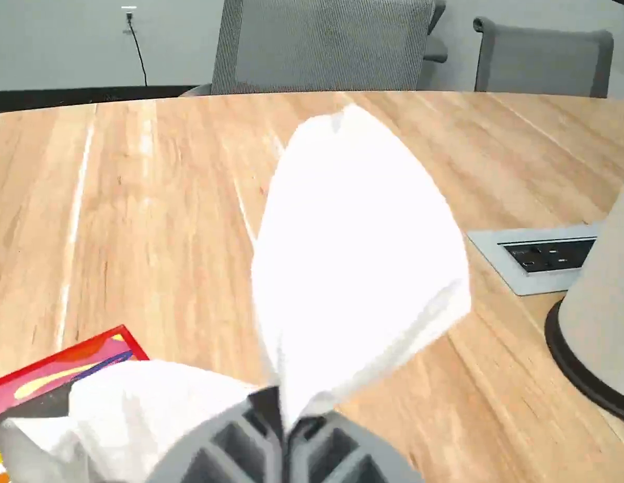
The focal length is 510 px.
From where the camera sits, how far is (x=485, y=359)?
47.1 centimetres

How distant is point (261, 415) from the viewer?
0.102m

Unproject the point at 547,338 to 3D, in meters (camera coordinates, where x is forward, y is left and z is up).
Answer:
(0.497, -0.236, -0.095)

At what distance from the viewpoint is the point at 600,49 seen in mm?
1286

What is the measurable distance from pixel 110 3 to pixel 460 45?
5.503 feet

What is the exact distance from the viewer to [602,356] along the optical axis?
0.434m

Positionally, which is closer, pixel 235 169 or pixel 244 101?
pixel 235 169

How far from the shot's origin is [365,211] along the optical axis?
0.126 m

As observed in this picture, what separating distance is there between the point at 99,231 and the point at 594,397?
53.1cm

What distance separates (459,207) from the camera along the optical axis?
69.9cm

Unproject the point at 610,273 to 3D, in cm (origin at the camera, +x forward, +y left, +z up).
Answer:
(42.5, -25.7, -2.6)

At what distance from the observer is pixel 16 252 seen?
0.511 metres

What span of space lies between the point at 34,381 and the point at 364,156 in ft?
0.728

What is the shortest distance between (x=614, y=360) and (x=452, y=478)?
0.184 m

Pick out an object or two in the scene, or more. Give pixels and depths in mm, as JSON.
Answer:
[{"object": "tissue", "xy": [353, 257], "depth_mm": 122}]

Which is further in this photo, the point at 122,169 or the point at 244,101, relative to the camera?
the point at 244,101

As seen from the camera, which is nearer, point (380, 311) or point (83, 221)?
point (380, 311)

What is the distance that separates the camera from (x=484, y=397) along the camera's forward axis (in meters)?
0.434
